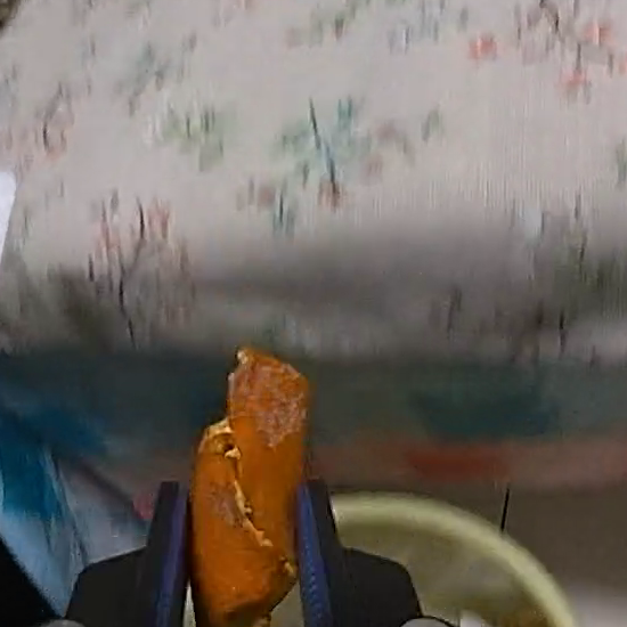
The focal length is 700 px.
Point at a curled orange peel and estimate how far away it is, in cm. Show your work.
Pixel: (245, 518)
Edges: (189, 495), (296, 506)
Size in pixels = √((296 - 189)² + (506 - 495)²) = 108 px
True size ≈ 1.8 cm
Distance = focal length · true size / size in pixels = 700 · 1.8 / 108 = 11.7 cm
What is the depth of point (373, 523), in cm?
30.3
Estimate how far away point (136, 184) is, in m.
0.209
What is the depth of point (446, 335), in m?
0.173
